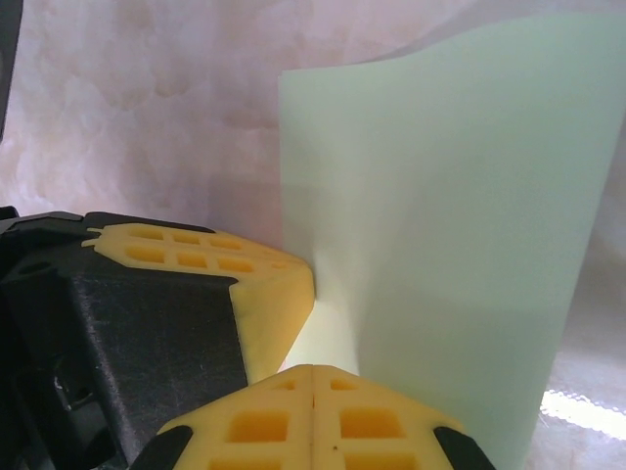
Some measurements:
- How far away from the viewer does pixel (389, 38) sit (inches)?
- 3.8 inches.
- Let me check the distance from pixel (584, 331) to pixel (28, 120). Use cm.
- 25.7 centimeters.
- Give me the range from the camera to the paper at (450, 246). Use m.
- 0.101 meters.
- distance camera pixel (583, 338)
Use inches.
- 3.5 inches.
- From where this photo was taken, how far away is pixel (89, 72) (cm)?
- 16.4 centimeters.
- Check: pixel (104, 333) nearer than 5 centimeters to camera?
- No.
